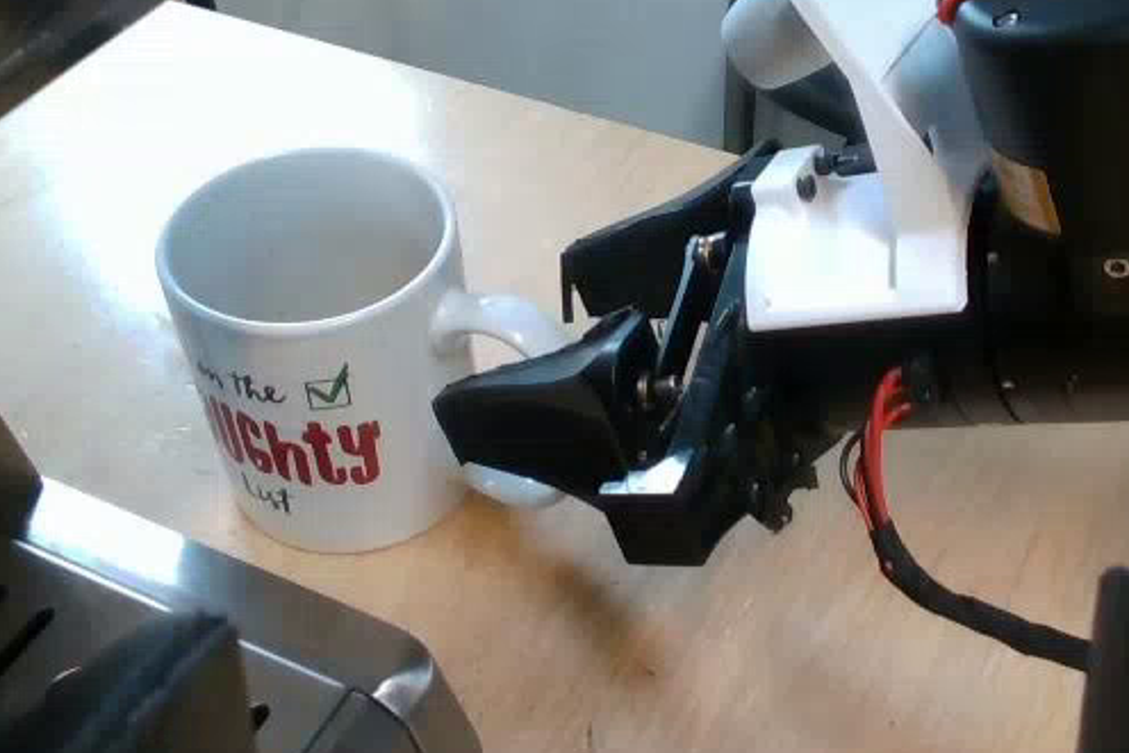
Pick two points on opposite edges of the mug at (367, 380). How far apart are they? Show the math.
Real size ≈ 11.6 cm
Endpoints: (217, 178), (456, 500)
Apparent size = √((456 - 217)² + (500 - 178)²) = 401 px
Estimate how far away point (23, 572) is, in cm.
34.0
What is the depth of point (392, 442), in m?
0.384
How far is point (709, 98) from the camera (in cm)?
131.2
